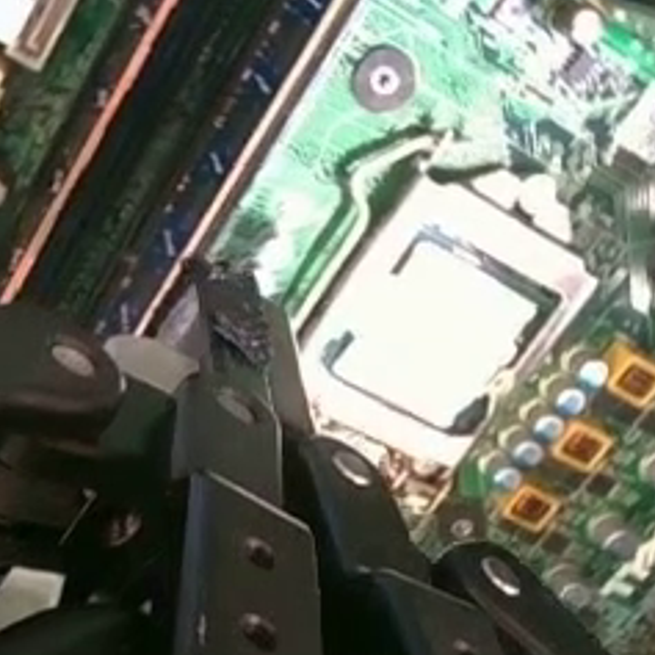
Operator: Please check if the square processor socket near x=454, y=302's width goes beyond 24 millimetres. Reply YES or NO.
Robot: YES
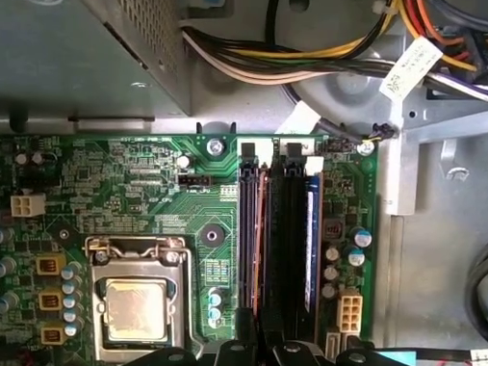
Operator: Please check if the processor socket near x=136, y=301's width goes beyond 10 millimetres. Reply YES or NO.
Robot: YES
